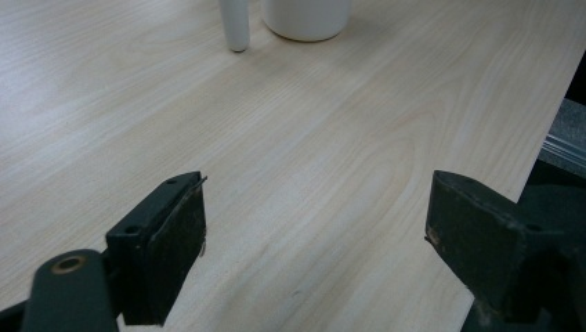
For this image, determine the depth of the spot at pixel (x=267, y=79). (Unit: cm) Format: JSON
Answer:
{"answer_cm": 20.4}
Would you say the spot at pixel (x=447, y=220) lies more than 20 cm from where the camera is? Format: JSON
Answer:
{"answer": false}
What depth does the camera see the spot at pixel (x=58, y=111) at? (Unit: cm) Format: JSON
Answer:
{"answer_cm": 17.7}
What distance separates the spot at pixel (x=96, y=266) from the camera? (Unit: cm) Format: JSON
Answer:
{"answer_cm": 6.1}
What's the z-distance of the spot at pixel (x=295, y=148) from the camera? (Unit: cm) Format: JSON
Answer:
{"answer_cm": 17.0}
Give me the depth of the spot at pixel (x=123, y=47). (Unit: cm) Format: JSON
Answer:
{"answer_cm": 21.7}
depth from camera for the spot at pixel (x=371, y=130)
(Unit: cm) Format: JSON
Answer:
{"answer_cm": 18.1}
